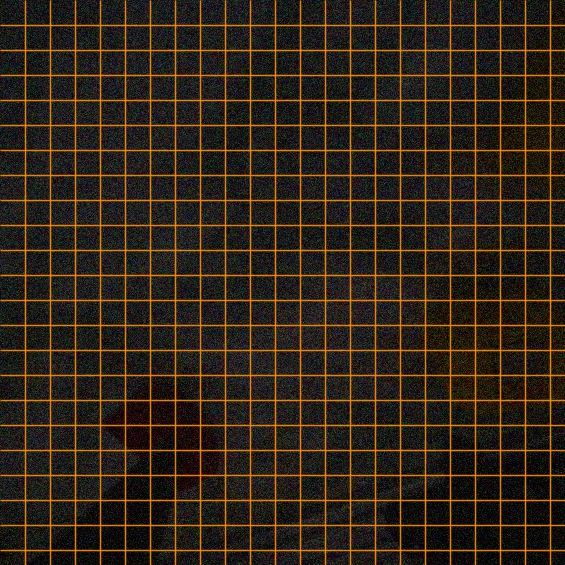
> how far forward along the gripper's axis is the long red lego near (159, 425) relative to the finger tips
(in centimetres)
Roughly 6.0 cm.
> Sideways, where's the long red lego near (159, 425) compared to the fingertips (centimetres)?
Left 7.9 cm.
